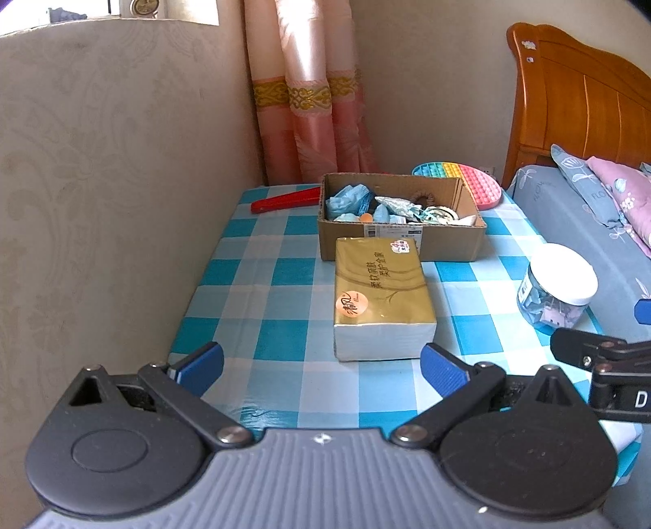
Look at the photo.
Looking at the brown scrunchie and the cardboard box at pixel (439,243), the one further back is the brown scrunchie.
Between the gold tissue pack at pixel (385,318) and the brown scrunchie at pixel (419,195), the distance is 28 cm.
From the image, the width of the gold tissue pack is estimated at 9 cm.
